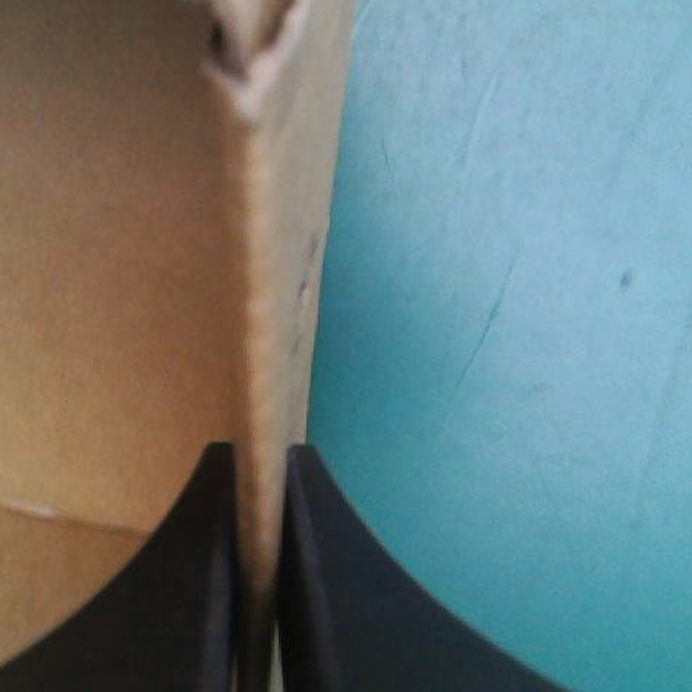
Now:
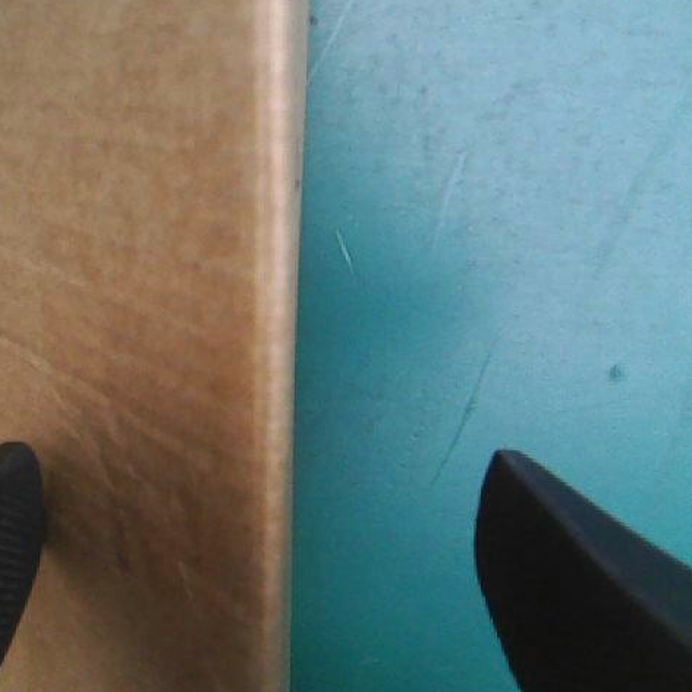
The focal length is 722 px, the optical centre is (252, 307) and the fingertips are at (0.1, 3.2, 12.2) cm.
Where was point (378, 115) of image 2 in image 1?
[425, 38]
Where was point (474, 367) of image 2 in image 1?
[499, 273]
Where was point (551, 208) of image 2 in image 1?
[570, 125]
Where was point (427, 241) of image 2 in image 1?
[461, 155]
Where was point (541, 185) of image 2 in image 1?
[562, 103]
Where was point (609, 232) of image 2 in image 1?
[619, 149]
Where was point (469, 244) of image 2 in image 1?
[499, 157]
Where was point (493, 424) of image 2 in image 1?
[515, 328]
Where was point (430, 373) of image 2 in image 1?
[460, 277]
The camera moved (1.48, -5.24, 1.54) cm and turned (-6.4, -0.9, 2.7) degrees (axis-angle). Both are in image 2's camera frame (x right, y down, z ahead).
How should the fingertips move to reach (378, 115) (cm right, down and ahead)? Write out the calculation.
Match in image 1: (425, 38)
Lens distortion: small
Without the rotation = (425, 38) rotated by (6.4, 0.9, -2.7) degrees = (431, -68)
Parallax in y = -68 − 115 = -183 px
Pixels from centre = -68 − 307 = -375 px
Depth = (focal length × move down − pixels from centre × move ahead) ÷ parallax = (722 × (-5.24) − (-375) × 1.54) ÷ (-183) = (-3783.28 − (-577.5)) ÷ (-183) = -3205.78 ÷ (-183) = 17.5 cm
Right of the camera = (x − centre x) × depth ÷ focal length = (378 − 252) × 17.5 ÷ 722 = 3.1 cm
Down from the camera = (y − centre y) × depth ÷ focal length = (115 − 307) × 17.5 ÷ 722 = -4.7 cm
From the fingertips = (right, down, depth) − fingertips = (3.1, -4.7, 17.5) − (0.1, 3.2, 12.2) = (3.0, -7.9, 5.3) cm
Is that point where the fingertips would close? no
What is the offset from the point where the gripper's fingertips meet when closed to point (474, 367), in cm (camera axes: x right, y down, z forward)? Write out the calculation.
Match in image 1: (499, 273)
Lens distortion: small
Without the rotation = (499, 273) rotated by (6.4, 0.9, -2.7) degrees = (511, 179)
Parallax in y = 179 − 367 = -188 px
Pixels from centre = 179 − 307 = -128 px
Depth = (focal length × move down − pixels from centre × move ahead) ÷ parallax = (722 × (-5.24) − (-128) × 1.54) ÷ (-188) = (-3783.28 − (-197.12)) ÷ (-188) = -3586.16 ÷ (-188) = 19.1 cm
Right of the camera = (x − centre x) × depth ÷ focal length = (474 − 252) × 19.1 ÷ 722 = 5.9 cm
Down from the camera = (y − centre y) × depth ÷ focal length = (367 − 307) × 19.1 ÷ 722 = 1.6 cm
From the fingertips = (right, down, depth) − fingertips = (5.9, 1.6, 19.1) − (0.1, 3.2, 12.2) = (5.8, -1.6, 6.9) cm
Is that point where the fingertips would close? no
